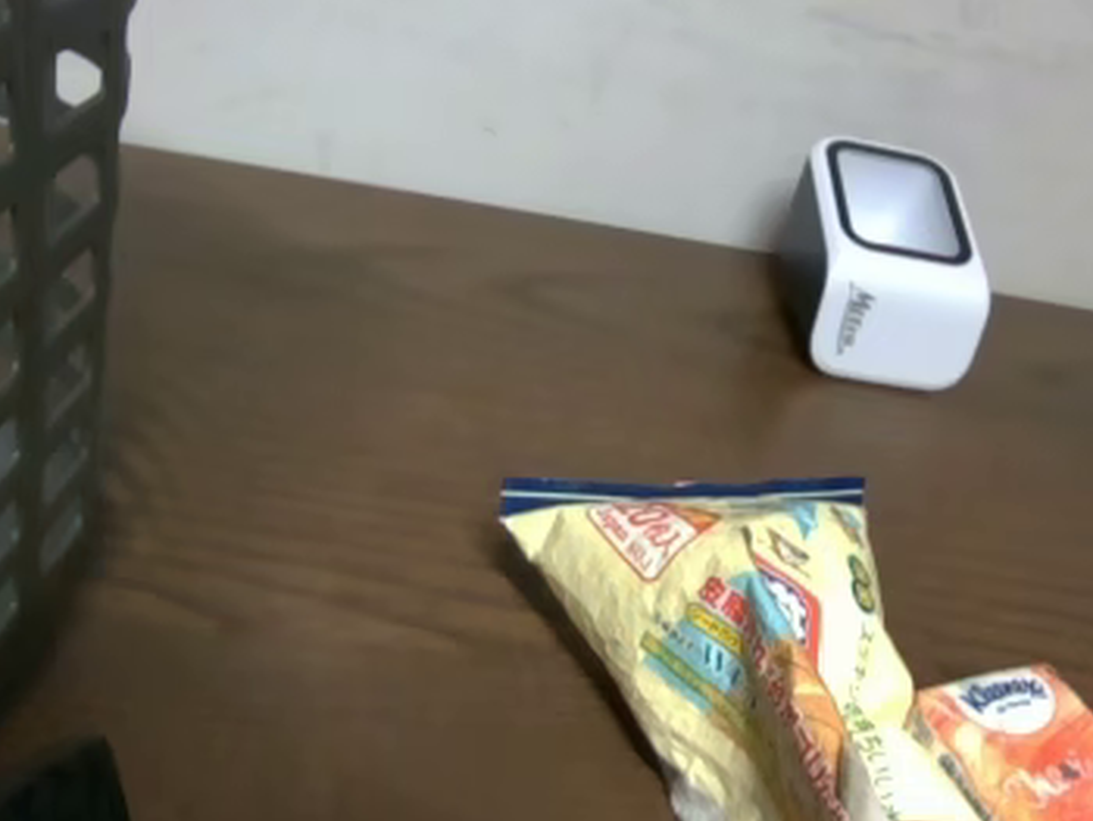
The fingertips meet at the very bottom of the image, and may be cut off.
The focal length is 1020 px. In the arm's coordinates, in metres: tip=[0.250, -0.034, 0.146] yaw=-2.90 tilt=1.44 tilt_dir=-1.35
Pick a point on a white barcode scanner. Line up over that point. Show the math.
White barcode scanner: pixel (879, 257)
Spot straight below the gripper: below the image
Gap right in the image ≈ 0.151 m
Gap up in the image ≈ 0.403 m
Image right, in the arm's axes = (cos(yaw), sin(yaw)) = (cos(-2.90), sin(-2.90)) = (-0.971, -0.239)
Image up, in the arm's axes = (-sin(yaw), cos(yaw)) = (0.239, -0.971)
Move = gap right × image right + gap up × image up = 0.151 × (-0.971, -0.239) + 0.403 × (0.239, -0.971) = (-0.050, -0.427) m
Target = tip + move = (0.250, -0.034) + (-0.050, -0.427) = (0.200, -0.461) m
Length of the move = √((-0.050)² + (-0.427)²) = 0.430 m
Lined up before the move (within 0.02 m)? 0.430 ≥ 0.02, so no
